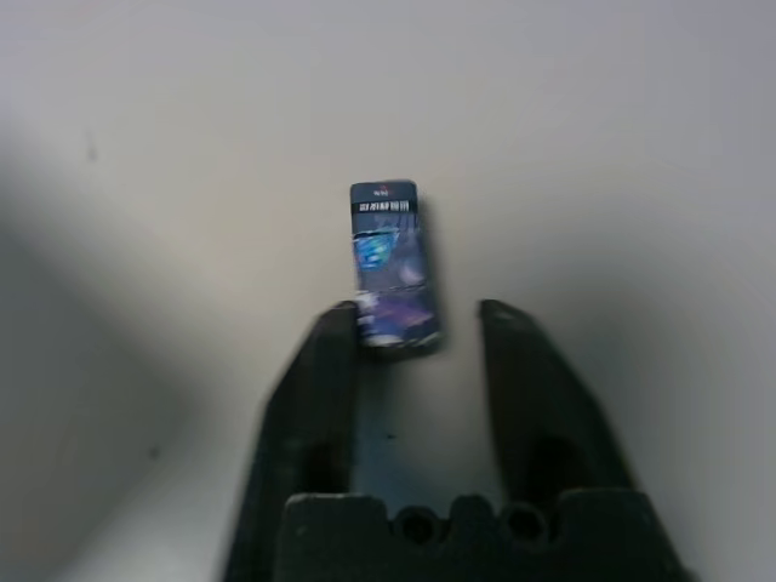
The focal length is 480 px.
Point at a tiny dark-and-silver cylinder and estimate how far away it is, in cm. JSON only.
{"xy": [391, 261], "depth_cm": 10.2}
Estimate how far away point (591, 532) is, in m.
0.059
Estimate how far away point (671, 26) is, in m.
0.130
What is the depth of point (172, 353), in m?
0.112
